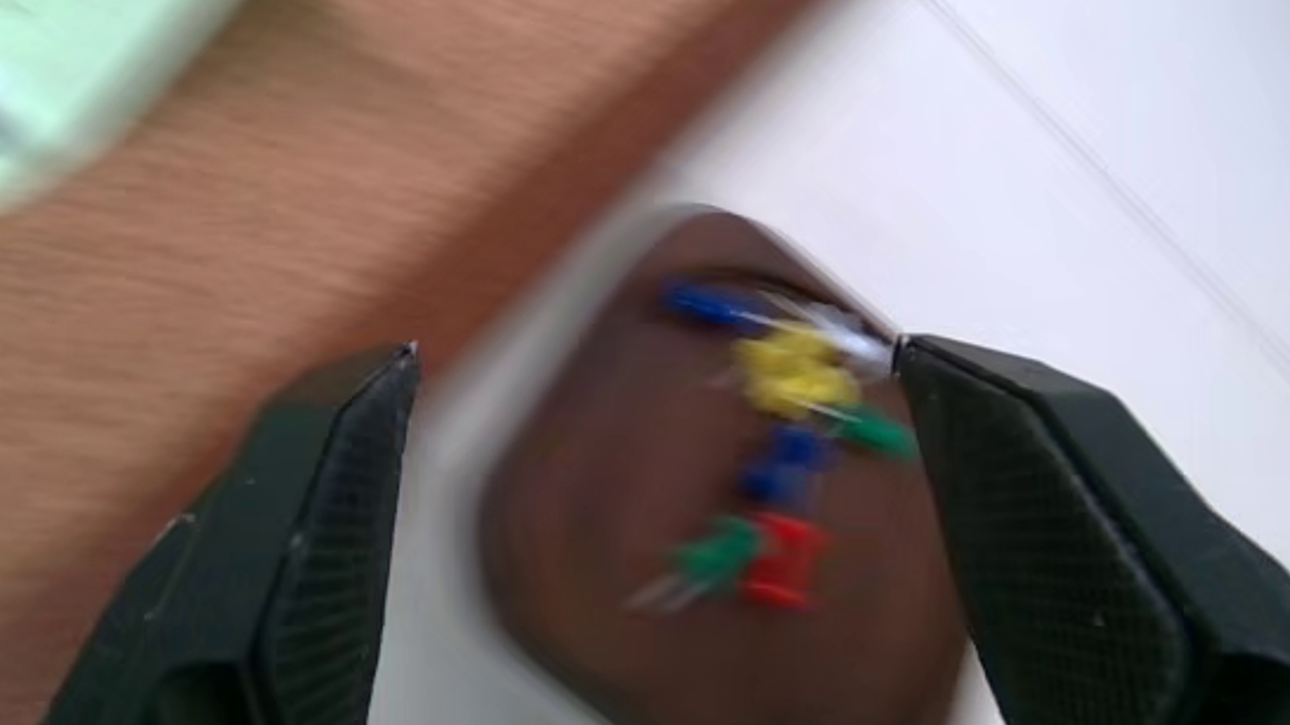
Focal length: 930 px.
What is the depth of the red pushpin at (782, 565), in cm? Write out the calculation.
Real span ≈ 1.5 cm
Endpoints: (777, 606), (790, 517)
Apparent span = √((790 − 777)² + (606 − 517)²) = 90 px
Distance from the camera = focal length × real span / apparent span = 930 × 1.5 / 90 = 15.5 cm
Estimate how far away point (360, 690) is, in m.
0.079
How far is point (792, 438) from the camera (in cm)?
16.5
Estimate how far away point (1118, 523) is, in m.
0.066
